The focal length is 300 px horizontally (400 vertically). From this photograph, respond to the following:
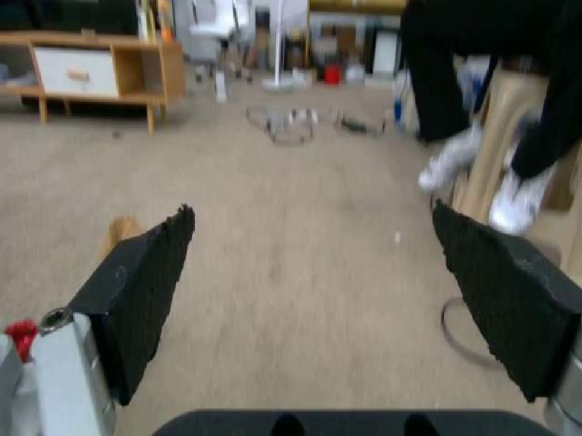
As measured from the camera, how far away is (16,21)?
178.0 centimetres

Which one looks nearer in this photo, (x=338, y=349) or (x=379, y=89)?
(x=338, y=349)

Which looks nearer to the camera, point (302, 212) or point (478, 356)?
point (478, 356)

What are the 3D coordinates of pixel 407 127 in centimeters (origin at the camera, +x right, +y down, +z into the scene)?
(75.6, -44.3, 197.9)

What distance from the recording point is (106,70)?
1645 millimetres

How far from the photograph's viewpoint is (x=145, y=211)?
1080 millimetres

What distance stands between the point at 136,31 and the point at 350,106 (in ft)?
5.205

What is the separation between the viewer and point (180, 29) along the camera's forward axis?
13.276 ft

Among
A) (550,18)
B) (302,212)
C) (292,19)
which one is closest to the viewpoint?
(550,18)

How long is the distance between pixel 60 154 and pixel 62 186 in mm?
372

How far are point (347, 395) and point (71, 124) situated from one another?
6.851 feet

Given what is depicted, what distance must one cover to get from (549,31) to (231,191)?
107.8 cm

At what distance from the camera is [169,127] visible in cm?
186.5

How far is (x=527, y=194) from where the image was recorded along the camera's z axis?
0.790 m

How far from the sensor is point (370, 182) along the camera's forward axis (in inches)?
53.24

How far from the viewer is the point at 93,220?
102.2cm

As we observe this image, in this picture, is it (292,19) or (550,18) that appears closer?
(550,18)

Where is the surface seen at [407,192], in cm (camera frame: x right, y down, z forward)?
(49.5, -7.4, 128.8)

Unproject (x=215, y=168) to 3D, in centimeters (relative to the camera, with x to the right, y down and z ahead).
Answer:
(-37.5, -16.8, 140.4)

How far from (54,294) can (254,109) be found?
1.760 metres

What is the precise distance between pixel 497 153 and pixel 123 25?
2009mm

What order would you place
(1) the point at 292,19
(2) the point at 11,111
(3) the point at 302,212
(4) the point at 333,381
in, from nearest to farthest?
1. (4) the point at 333,381
2. (3) the point at 302,212
3. (2) the point at 11,111
4. (1) the point at 292,19

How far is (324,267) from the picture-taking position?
2.894 ft
